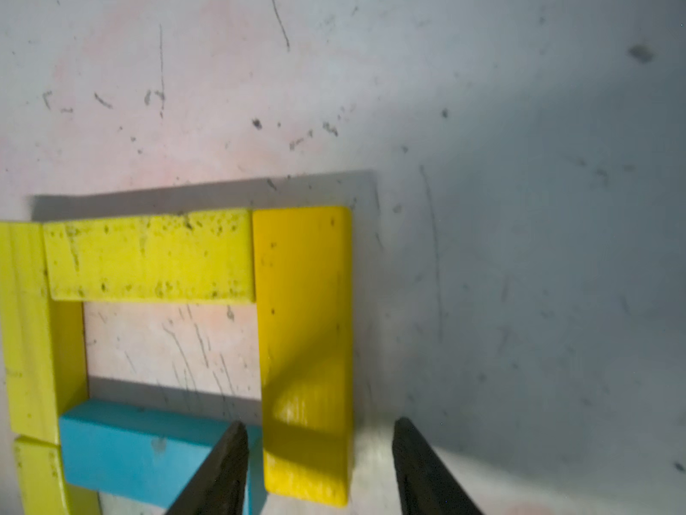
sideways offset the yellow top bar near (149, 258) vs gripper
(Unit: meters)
I'd say 0.060 meters to the left.
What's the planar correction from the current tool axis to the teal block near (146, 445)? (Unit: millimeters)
Move 67 millimeters to the left and 23 millimeters down.
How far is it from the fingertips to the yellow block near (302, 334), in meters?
It measures 0.030 meters.
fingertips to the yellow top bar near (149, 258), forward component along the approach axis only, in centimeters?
Approx. 3.2 centimeters.
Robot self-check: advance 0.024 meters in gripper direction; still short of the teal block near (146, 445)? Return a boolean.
false
